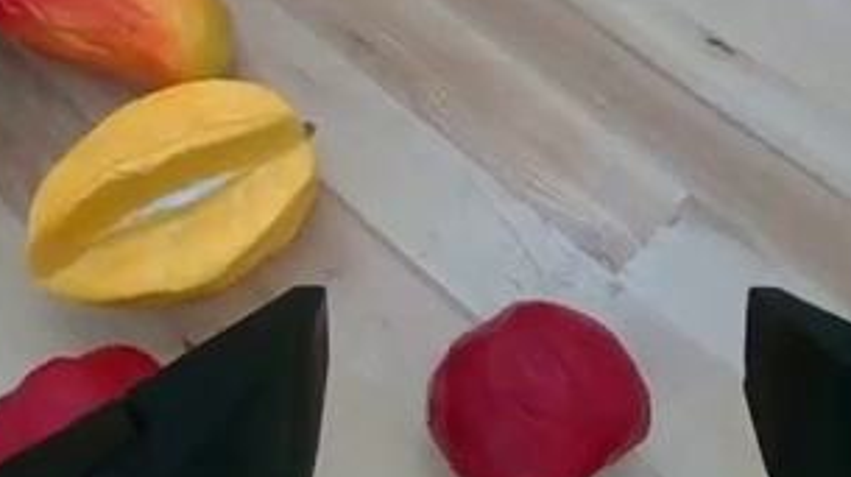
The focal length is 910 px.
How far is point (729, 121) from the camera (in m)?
0.346
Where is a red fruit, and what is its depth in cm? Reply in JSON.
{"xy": [531, 403], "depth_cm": 25.4}
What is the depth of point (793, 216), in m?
0.330
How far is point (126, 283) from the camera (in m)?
0.290
